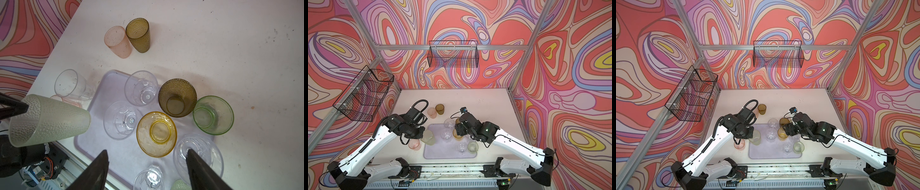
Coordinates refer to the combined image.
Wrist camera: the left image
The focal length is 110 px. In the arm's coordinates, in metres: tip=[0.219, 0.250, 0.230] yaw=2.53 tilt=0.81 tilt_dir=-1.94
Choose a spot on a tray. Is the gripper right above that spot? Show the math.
Tray: at (115, 155)
Where the gripper would land: (163, 139)
Offset right in the picture ~ -0.143 m
Offset up in the picture ~ -0.045 m
Picture right, in the arm's axes = (cos(yaw), sin(yaw)) = (cos(2.53), sin(2.53)) = (-0.819, 0.574)
Picture up, in the arm's axes = (-sin(yaw), cos(yaw)) = (-0.574, -0.819)
Move = offset right * picture right + offset up * picture up = -0.143 * (-0.819, 0.574) + (-0.045) * (-0.574, -0.819) = (0.143, -0.045) m
Target = tip + move = (0.219, 0.250) + (0.143, -0.045) = (0.362, 0.205) m
Distance to move = sqrt(0.143**2 + (-0.045)**2) = 0.150 m
Lined up (within 0.02 m)? 0.150 >= 0.02, so no
